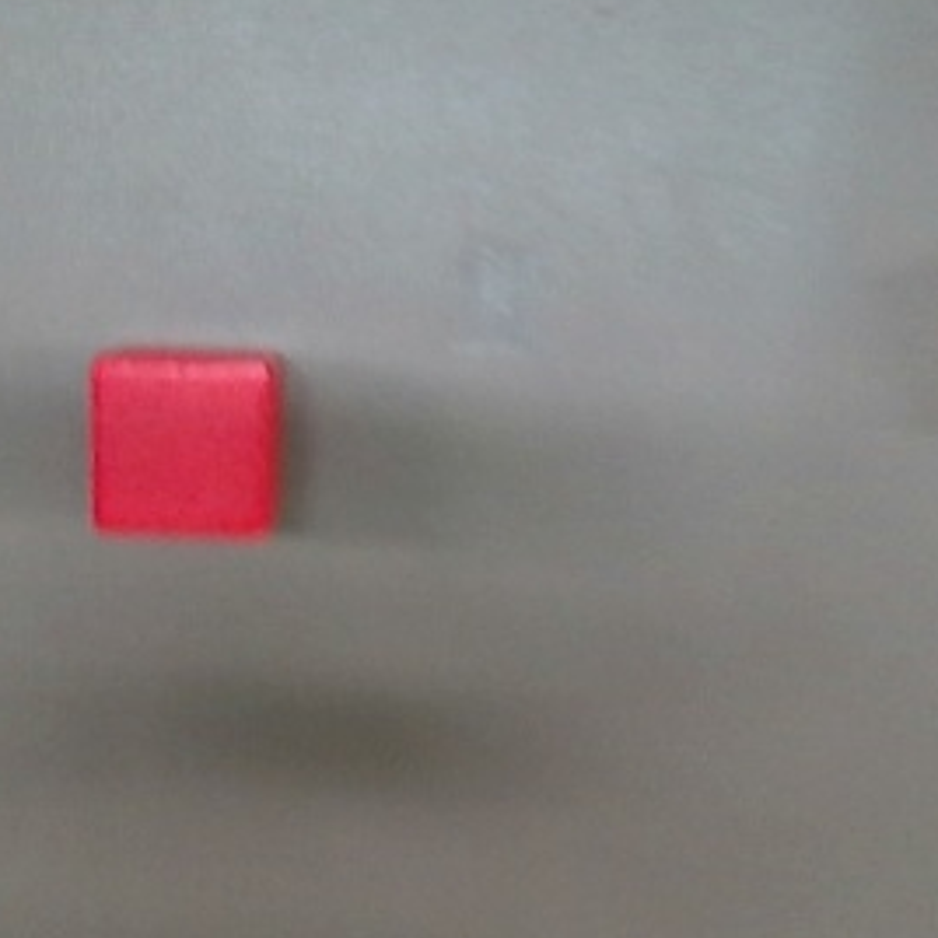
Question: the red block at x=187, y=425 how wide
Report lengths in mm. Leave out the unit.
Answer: 50

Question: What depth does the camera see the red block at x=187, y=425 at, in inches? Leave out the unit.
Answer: 14.4

